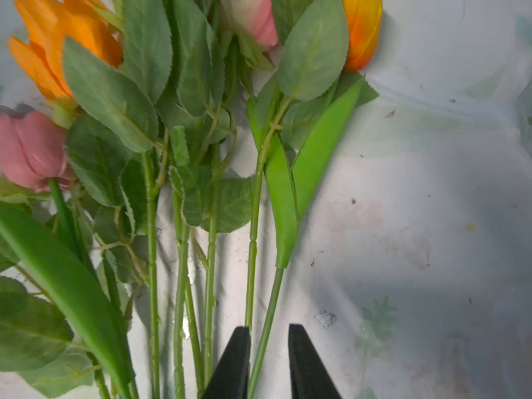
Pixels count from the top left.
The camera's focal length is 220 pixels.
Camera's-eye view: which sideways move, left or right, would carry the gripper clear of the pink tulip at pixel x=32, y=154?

right

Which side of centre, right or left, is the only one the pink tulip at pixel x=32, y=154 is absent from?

right

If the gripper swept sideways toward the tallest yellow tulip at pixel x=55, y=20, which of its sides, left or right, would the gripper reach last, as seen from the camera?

left

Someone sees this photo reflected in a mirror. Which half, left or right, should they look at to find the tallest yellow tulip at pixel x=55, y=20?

right

